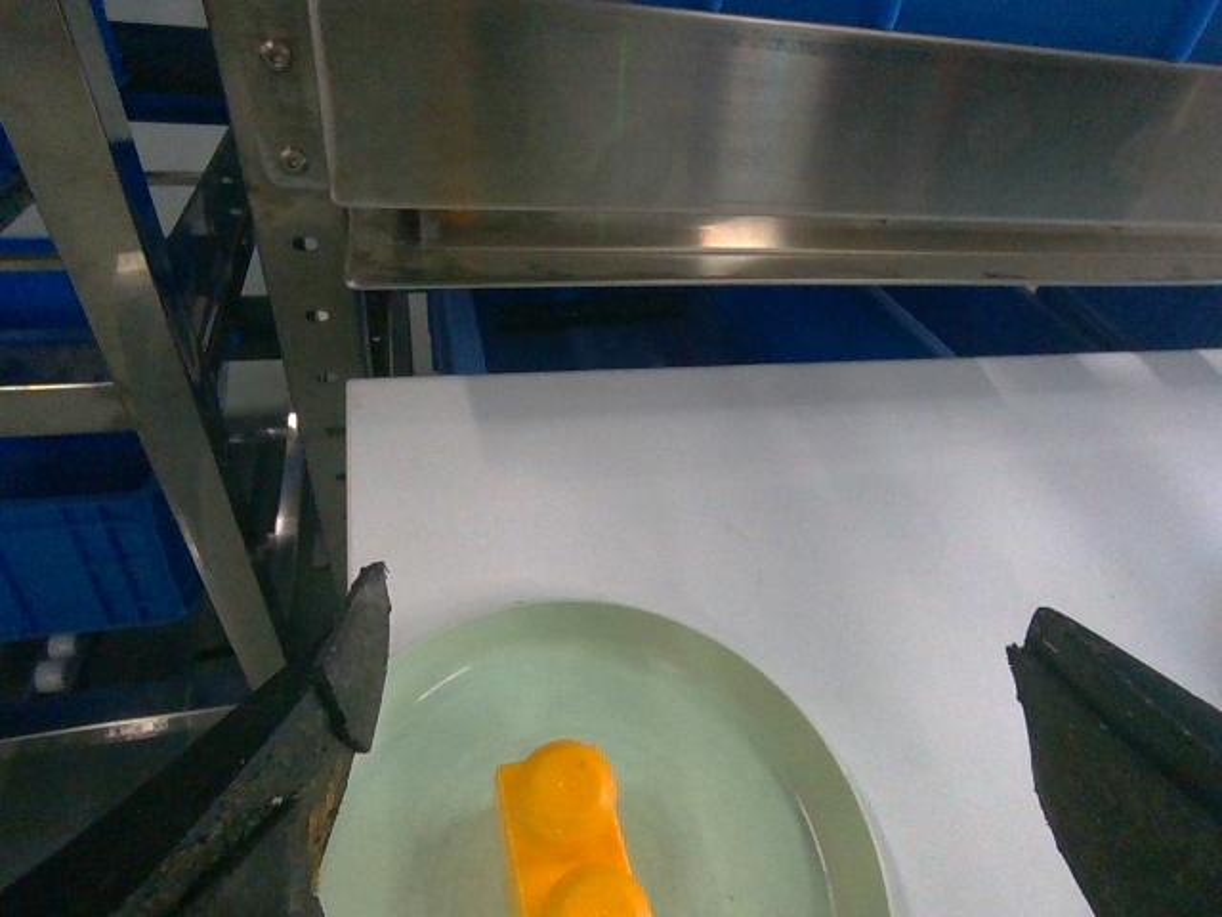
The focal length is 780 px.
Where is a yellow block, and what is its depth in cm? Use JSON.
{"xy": [568, 841], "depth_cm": 19.4}
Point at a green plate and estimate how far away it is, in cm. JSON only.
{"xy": [764, 767], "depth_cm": 26.3}
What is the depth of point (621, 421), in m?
0.381
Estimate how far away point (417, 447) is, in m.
0.347
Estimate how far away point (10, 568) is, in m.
0.666
